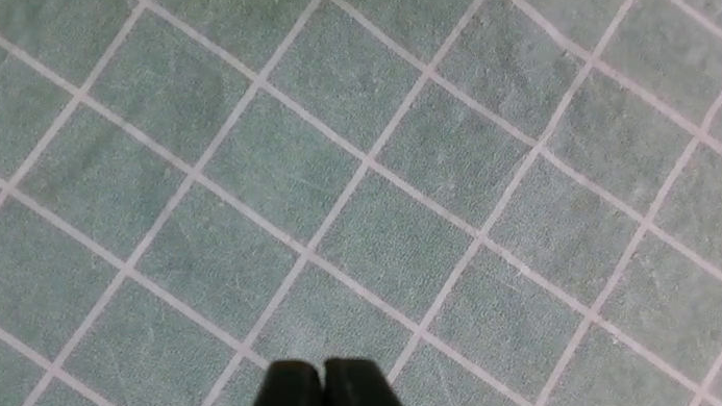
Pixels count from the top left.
[INFO] the spot at pixel (522, 24) depth estimate: 35 cm
[INFO] the spot at pixel (428, 112) depth estimate: 34 cm
[INFO] the spot at pixel (282, 298) depth estimate: 33 cm
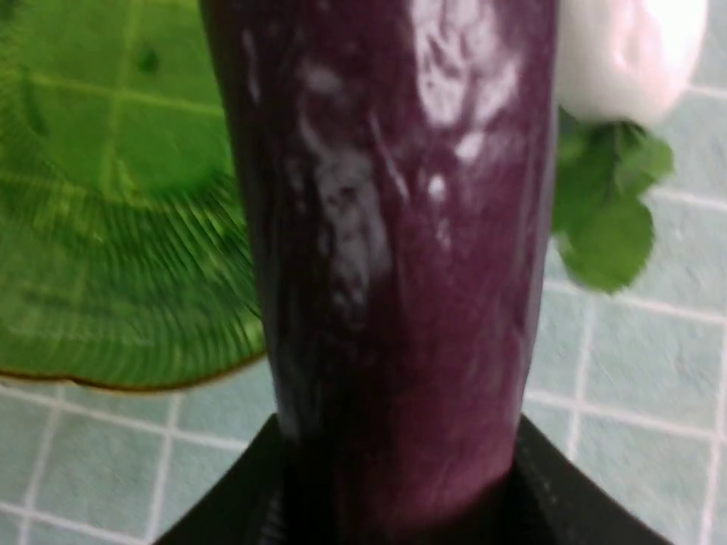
[INFO] the spot at pixel (466, 421) depth estimate: 8 cm
[INFO] the spot at pixel (491, 357) depth estimate: 8 cm
[INFO] the spot at pixel (350, 228) depth estimate: 7 cm
